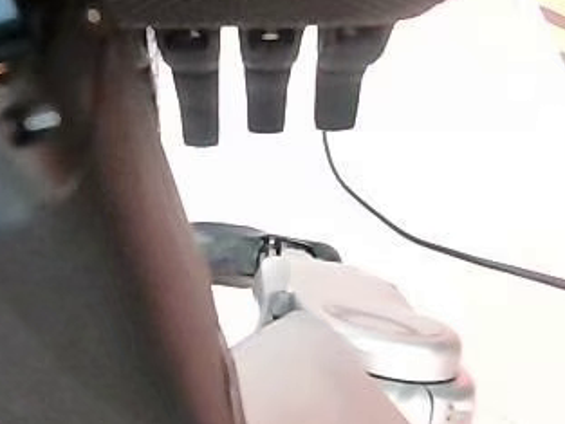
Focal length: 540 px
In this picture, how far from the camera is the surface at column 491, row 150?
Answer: That's 67.6 centimetres.
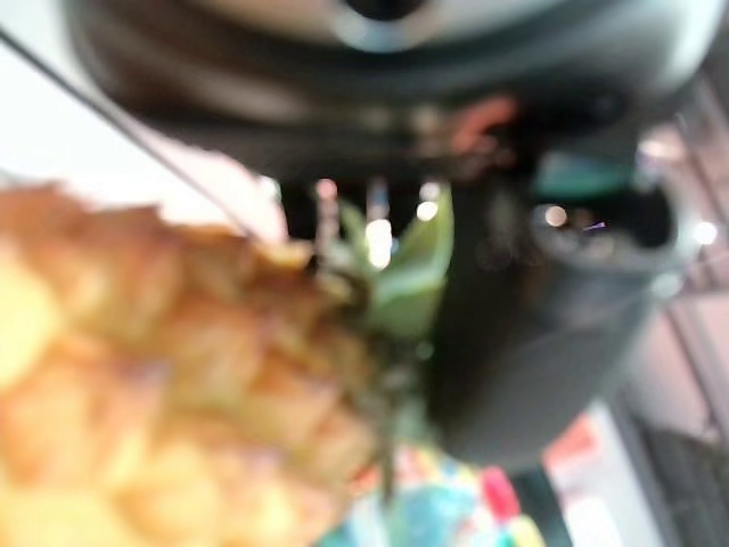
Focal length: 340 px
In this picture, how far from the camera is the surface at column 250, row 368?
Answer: That's 6.3 centimetres.
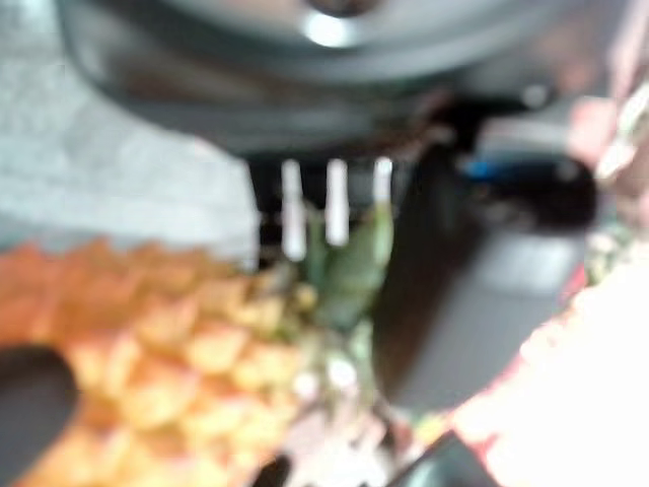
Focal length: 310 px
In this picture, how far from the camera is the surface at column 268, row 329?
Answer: That's 9.8 centimetres.
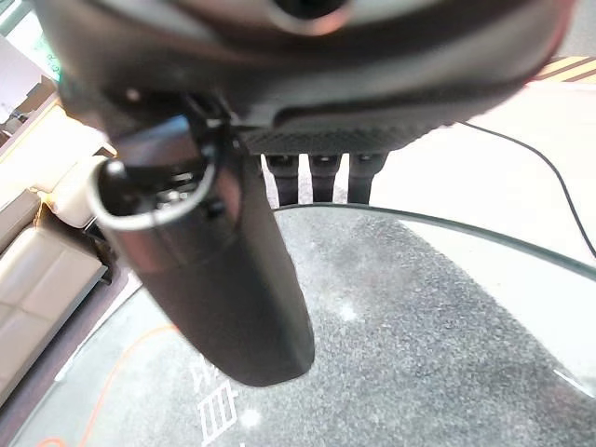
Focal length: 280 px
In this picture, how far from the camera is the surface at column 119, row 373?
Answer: That's 18.9 centimetres.
